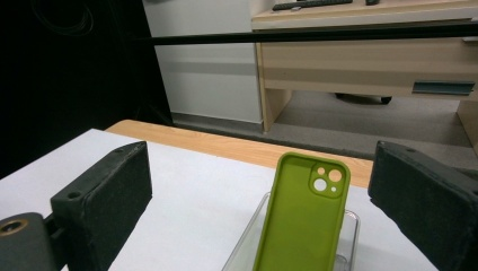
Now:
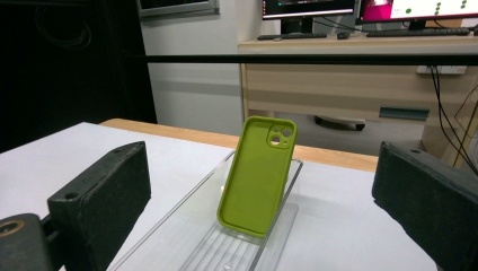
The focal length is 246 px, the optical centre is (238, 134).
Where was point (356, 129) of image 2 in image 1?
[382, 102]
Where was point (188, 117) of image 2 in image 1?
[202, 99]
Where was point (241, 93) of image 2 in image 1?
[257, 72]
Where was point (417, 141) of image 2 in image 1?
[452, 114]
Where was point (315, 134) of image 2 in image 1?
[336, 111]
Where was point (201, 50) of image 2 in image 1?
[210, 26]
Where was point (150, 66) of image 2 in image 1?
[157, 48]
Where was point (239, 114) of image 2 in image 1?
[255, 95]
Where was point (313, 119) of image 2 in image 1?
[334, 93]
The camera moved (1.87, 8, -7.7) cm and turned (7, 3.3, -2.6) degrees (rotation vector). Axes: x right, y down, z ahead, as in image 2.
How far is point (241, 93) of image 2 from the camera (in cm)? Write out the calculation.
Match in image 1: (257, 72)
Lens distortion: small
Corrected for the turn = (257, 72) rotated by (-7, -3.3, 2.6) degrees = (245, 104)
Parallax in y = 104 - 93 = 11 px
Pixels from centre = 104 - 134 = -30 px
Depth = (focal length * move down - pixels from centre * move ahead) / parallax = (246 * 8 - (-30) * (-7.7)) / 11 = (1968 - 231) / 11 = 1737 / 11 = 157.9 cm
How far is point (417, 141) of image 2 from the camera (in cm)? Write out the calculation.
Match in image 1: (452, 114)
Lens distortion: small
Corrected for the turn = (452, 114) rotated by (-7, -3.3, 2.6) degrees = (428, 153)
Parallax in y = 153 - 141 = 12 px
Pixels from centre = 153 - 134 = 19 px
Depth = (focal length * move down - pixels from centre * move ahead) / parallax = (246 * 8 - 19 * (-7.7)) / 12 = (1968 - (-146.3)) / 12 = 2114.3 / 12 = 176.2 cm
